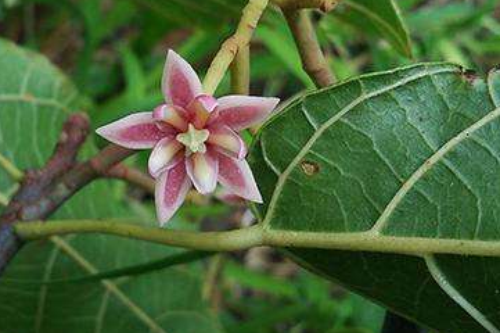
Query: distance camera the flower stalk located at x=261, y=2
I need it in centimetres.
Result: 20.6 centimeters
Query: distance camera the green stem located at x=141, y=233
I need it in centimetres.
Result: 21.3 centimeters
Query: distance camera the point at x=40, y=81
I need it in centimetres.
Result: 28.6 centimeters
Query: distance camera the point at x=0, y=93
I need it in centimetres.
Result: 28.3 centimeters
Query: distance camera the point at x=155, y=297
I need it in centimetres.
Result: 28.0 centimeters
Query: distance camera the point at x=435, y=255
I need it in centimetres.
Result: 20.3 centimeters
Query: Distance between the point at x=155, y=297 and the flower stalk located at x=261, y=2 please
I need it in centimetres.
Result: 9.0 centimeters
